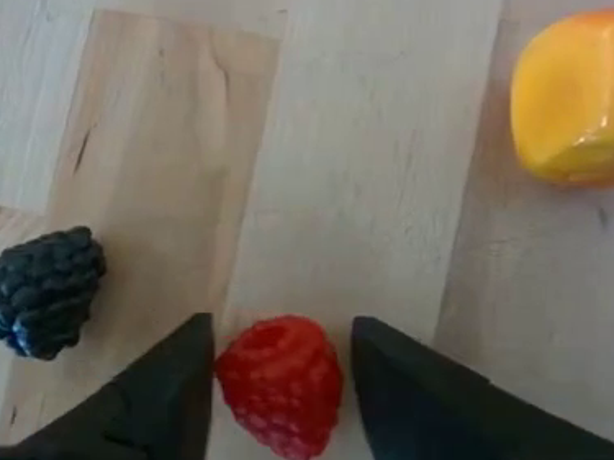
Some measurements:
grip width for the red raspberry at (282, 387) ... 2.2cm.
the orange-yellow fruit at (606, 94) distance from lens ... 8.0cm.
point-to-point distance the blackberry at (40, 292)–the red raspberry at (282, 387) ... 4.8cm.
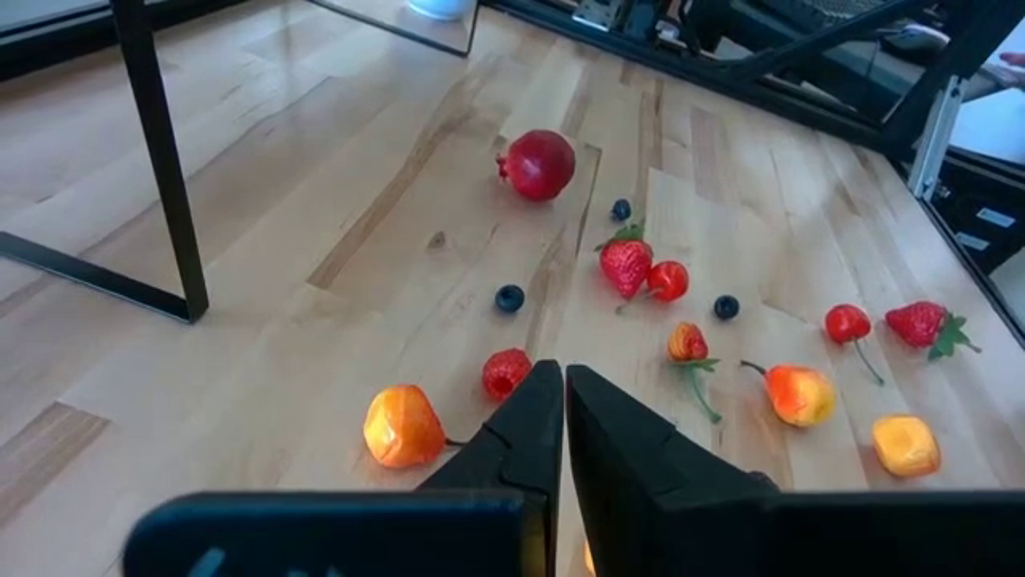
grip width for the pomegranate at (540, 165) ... 4.9cm.
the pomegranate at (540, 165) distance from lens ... 35.4cm.
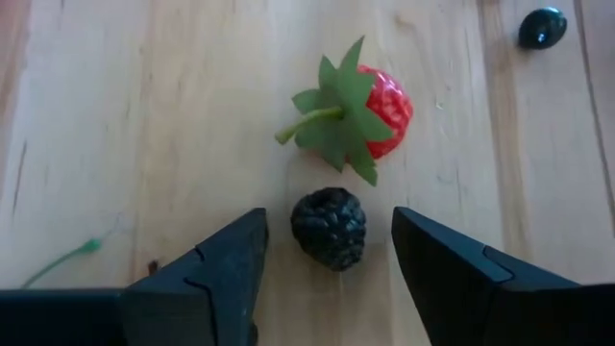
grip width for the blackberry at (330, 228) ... 2.4cm.
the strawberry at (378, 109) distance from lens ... 8.8cm.
